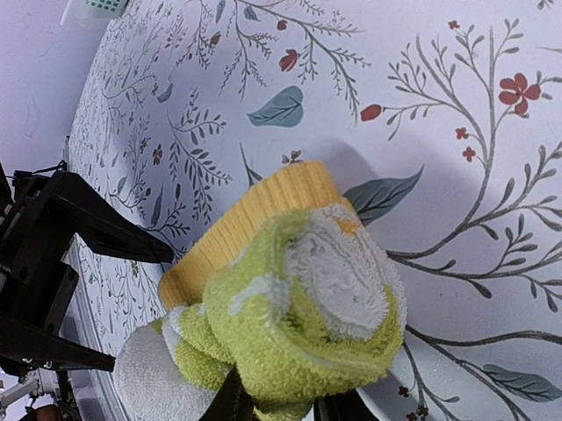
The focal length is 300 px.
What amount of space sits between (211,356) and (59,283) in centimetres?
13.2

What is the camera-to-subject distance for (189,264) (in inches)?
5.26

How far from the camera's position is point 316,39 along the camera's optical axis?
0.380ft

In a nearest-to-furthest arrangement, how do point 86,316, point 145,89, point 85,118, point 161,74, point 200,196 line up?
point 200,196, point 161,74, point 145,89, point 86,316, point 85,118

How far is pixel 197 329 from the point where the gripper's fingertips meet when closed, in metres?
0.032

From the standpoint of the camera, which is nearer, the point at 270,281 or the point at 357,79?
the point at 270,281

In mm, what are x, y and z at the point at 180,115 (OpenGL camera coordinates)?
(-69, 64, -189)

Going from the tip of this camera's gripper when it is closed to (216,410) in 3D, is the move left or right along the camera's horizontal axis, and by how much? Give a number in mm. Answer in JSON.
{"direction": "left", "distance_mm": 17}

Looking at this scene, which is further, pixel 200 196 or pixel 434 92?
pixel 200 196

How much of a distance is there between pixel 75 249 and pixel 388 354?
0.535m

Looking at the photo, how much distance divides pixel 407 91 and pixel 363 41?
0.097 feet

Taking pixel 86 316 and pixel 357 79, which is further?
pixel 86 316

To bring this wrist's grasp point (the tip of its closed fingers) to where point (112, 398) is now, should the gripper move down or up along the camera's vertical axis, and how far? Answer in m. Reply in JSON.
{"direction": "down", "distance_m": 0.194}

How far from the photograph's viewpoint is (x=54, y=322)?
0.143 metres

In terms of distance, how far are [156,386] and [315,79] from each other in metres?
0.136

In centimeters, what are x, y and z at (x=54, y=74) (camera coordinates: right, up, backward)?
(-56.8, 33.2, -54.2)

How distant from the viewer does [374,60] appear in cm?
9.7

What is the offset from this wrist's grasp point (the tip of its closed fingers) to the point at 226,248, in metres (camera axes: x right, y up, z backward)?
(-0.023, 0.037, -0.020)

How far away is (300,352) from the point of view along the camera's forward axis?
6.0 cm

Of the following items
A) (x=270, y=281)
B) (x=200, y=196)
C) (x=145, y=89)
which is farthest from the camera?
(x=145, y=89)

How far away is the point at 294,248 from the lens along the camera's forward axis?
7.0 centimetres

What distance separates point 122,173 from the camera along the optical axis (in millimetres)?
262

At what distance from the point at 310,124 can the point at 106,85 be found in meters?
0.411

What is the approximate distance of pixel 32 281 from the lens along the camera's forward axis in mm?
132

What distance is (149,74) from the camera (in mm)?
244

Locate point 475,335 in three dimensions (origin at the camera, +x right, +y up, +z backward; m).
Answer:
(0.056, -0.037, -0.069)

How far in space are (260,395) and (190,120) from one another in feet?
0.531
